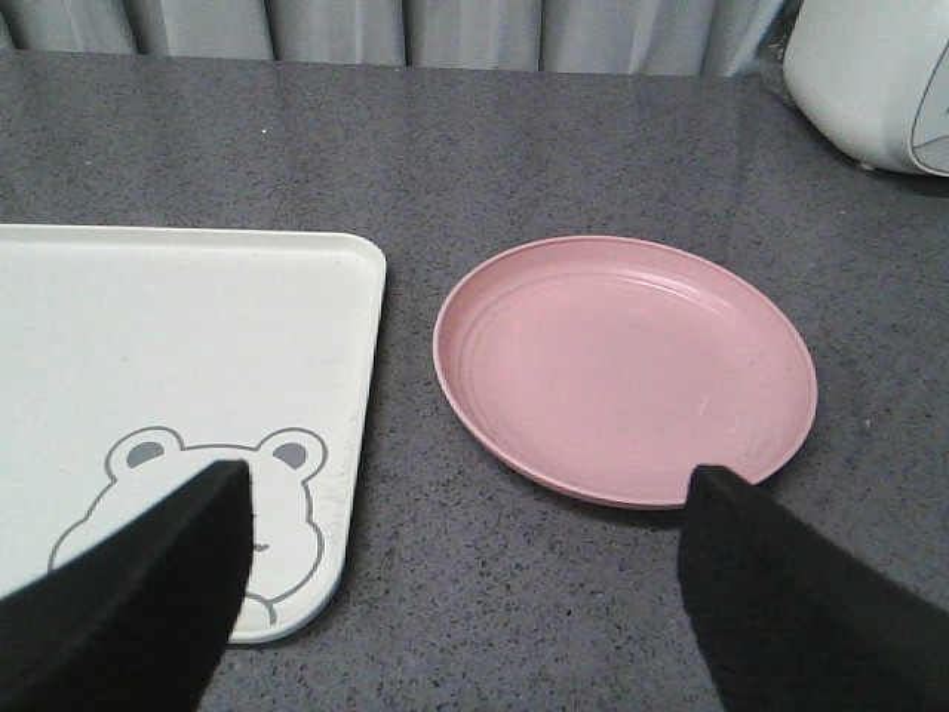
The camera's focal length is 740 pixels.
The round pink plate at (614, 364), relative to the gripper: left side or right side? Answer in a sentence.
Relative to the gripper, the round pink plate at (614, 364) is on the right.

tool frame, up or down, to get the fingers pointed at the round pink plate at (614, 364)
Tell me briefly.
Go down.

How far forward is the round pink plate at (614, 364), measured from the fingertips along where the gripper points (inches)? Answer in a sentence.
Along where the gripper points, the separation between its tips and the round pink plate at (614, 364) is 10.9 inches.

